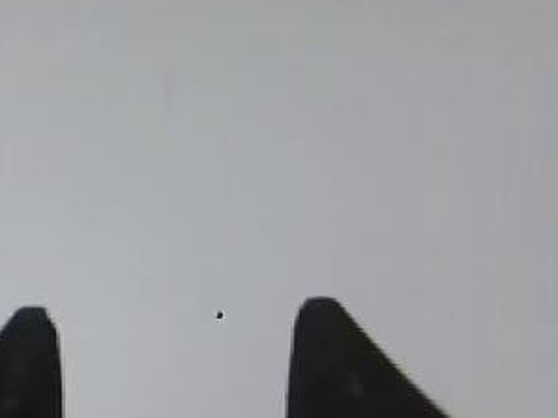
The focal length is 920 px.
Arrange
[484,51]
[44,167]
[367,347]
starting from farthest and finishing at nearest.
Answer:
[484,51] → [44,167] → [367,347]

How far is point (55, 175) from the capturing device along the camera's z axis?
0.400 metres

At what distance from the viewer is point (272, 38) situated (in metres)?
0.456

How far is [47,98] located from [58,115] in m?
0.012

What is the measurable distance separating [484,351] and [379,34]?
0.566 ft

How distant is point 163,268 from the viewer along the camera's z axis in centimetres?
37.7

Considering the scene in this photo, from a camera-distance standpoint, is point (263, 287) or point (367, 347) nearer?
point (367, 347)

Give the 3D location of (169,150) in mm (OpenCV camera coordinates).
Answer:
(-49, -26, 412)

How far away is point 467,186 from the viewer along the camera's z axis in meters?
0.411

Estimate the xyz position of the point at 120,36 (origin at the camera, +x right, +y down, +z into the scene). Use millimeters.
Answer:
(-79, -86, 451)

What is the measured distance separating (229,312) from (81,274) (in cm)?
6.3

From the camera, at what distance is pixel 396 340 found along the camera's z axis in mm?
367

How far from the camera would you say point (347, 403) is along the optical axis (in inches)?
3.69

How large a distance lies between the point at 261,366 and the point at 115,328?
59mm

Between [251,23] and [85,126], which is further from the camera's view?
[251,23]

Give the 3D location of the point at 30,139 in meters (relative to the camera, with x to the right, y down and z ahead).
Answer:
(-0.113, -0.032, 0.411)

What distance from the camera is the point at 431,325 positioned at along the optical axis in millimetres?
371

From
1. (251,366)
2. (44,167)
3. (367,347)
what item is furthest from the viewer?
(44,167)

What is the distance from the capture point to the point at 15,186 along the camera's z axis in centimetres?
39.5

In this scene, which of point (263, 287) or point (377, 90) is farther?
point (377, 90)

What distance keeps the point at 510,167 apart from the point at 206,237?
139 mm

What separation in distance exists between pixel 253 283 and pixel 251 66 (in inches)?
4.76

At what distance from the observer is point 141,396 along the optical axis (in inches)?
13.62
